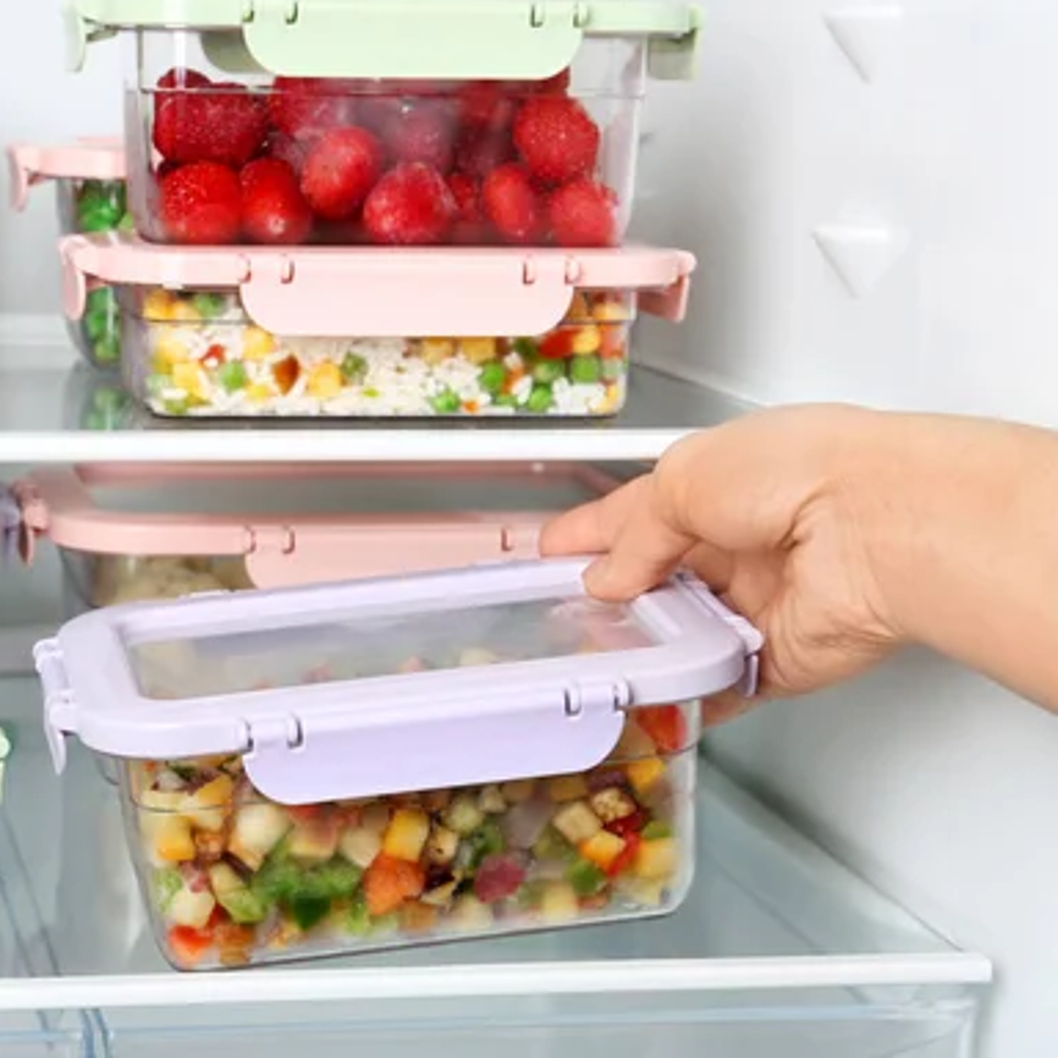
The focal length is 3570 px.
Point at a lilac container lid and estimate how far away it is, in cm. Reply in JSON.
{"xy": [389, 676], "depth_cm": 105.2}
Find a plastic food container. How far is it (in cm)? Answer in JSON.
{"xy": [400, 756], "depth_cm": 103.3}
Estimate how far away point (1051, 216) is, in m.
1.044
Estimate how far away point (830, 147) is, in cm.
118.5
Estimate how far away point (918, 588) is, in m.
1.025
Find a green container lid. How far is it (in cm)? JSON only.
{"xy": [389, 34], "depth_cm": 110.9}
